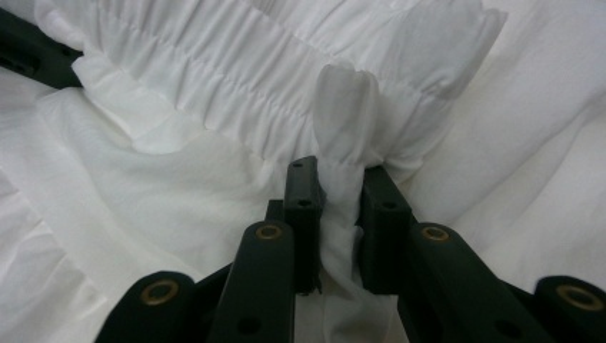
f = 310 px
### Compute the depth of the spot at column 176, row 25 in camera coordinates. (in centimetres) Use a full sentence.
The estimated depth of the spot at column 176, row 25 from the camera is 12.4 cm.

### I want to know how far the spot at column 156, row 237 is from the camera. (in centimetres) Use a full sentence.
The camera sees the spot at column 156, row 237 at a depth of 10.2 cm.

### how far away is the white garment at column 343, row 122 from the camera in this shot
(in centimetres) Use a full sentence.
In this image, the depth of the white garment at column 343, row 122 is roughly 8.7 cm.

